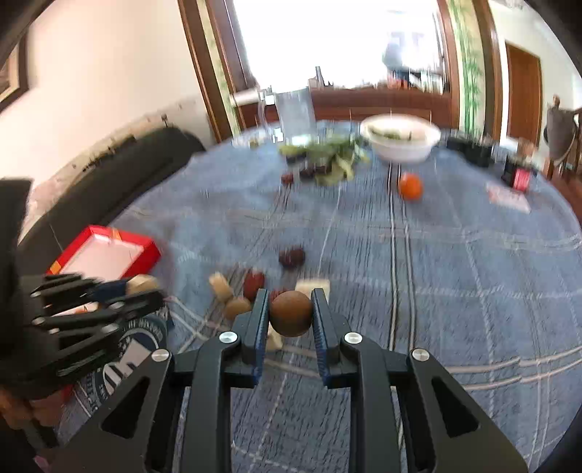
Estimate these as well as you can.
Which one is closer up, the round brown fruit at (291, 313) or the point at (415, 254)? round brown fruit at (291, 313)
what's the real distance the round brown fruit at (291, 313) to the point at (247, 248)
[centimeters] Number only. 14.6
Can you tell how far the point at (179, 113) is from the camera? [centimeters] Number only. 126.0
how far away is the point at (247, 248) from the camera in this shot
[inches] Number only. 9.3
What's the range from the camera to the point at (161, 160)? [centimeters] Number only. 101.4
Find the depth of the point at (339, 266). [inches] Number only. 7.6
